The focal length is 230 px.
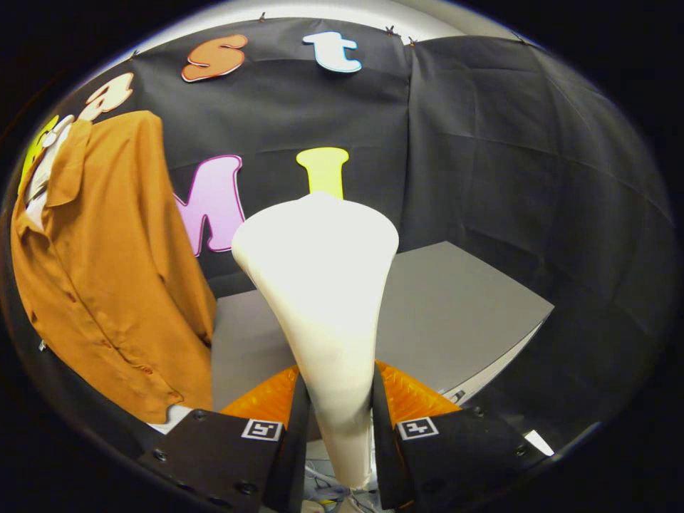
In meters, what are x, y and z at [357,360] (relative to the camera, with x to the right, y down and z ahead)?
(0.008, 0.061, 0.108)

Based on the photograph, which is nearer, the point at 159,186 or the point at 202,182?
the point at 159,186

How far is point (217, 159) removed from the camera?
553 millimetres

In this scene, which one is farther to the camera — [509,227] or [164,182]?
[509,227]

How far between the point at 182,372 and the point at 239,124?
716 mm

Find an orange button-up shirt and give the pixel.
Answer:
(107, 270)

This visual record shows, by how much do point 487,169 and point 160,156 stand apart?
888mm

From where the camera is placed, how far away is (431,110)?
718mm

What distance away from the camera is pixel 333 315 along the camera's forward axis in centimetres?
10.8

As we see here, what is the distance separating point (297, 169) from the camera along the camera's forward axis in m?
0.70

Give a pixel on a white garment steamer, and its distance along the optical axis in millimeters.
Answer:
[324, 300], 109 millimeters

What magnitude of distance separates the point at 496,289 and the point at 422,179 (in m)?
0.70

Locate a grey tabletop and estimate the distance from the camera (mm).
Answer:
(449,313), 313 mm

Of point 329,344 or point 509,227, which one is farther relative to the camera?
point 509,227

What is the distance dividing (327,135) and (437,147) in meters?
0.44

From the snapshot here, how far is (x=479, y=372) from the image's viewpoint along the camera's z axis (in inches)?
8.25

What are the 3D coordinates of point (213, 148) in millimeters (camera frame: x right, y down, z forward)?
(-372, -366, 537)

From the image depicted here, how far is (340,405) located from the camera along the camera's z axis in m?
0.10

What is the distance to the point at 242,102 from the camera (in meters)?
0.51

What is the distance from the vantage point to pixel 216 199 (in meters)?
0.60
